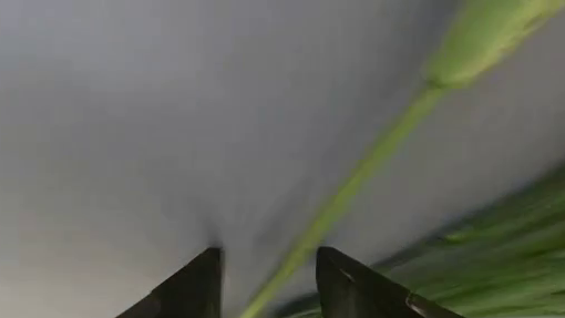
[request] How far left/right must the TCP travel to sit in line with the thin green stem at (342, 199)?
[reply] 2 centimetres right, approximately.
